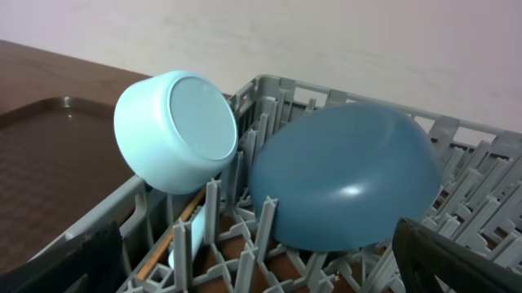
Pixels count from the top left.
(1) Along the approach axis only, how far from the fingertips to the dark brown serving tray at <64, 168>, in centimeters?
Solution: about 23.1 centimeters
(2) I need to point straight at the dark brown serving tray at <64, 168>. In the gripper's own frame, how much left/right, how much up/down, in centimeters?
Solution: left by 26.0 centimeters, then down by 10.2 centimeters
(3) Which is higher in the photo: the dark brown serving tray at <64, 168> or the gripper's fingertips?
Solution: the dark brown serving tray at <64, 168>
